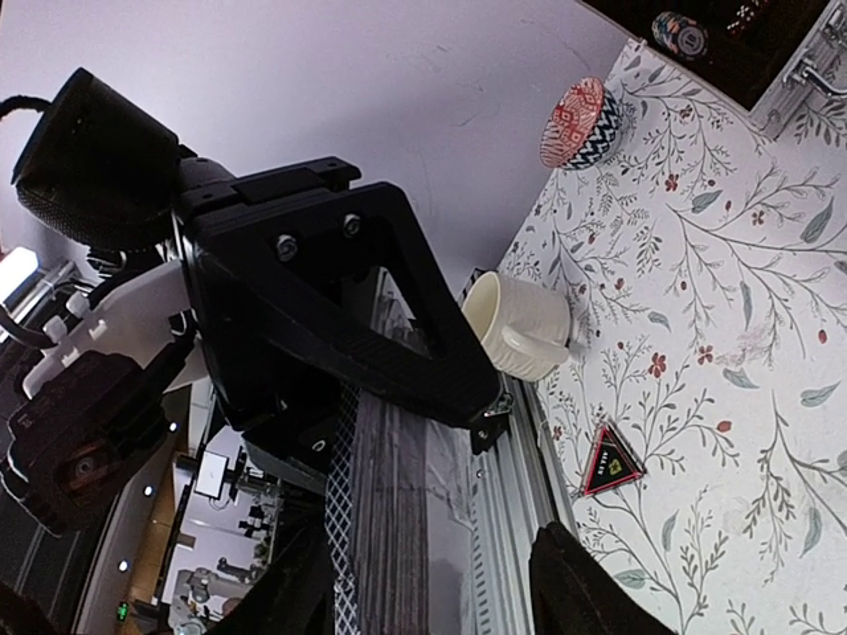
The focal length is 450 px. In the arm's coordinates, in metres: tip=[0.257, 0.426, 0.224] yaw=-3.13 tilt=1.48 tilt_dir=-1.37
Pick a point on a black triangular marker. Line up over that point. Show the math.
Black triangular marker: pixel (613, 466)
Where the gripper would land: (431, 546)
Error right in the image ≈ -0.105 m, after correcting for the viewing angle (in raw pixels, the point is right of the landing spot)
Error up in the image ≈ 0.135 m
Image right, in the arm's axes = (cos(yaw), sin(yaw)) = (cos(-3.13), sin(-3.13)) = (-1.000, -0.012)
Image up, in the arm's axes = (-sin(yaw), cos(yaw)) = (0.012, -1.000)
Move = error right × image right + error up × image up = -0.105 × (-1.000, -0.012) + 0.135 × (0.012, -1.000) = (0.107, -0.134) m
Goal = tip + move = (0.257, 0.426) + (0.107, -0.134) = (0.364, 0.292) m
Length of the move = √(0.107² + (-0.134)²) = 0.171 m
Already lined up (within 0.02 m)? 0.171 ≥ 0.02, so no
